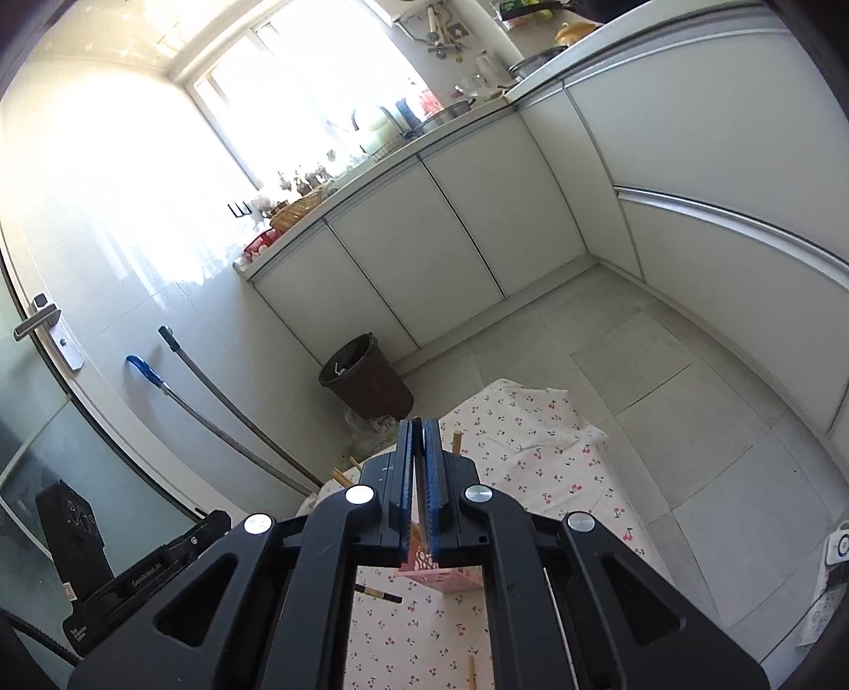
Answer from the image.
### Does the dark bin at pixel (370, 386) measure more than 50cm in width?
no

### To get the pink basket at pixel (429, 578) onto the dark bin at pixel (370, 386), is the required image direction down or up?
up

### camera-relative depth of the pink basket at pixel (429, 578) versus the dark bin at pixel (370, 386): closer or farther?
closer

